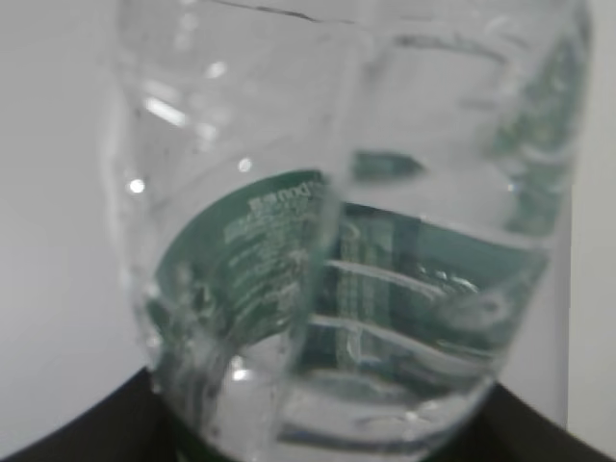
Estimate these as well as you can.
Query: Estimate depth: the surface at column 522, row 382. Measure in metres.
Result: 0.348 metres
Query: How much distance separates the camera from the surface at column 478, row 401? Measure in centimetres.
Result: 8.3 centimetres
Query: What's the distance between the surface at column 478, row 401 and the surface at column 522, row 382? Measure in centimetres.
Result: 30.7 centimetres
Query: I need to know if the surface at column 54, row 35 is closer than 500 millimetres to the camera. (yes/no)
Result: Yes
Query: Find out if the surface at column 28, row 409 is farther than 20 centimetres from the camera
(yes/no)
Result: Yes
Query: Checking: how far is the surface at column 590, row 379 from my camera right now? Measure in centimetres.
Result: 29.1 centimetres
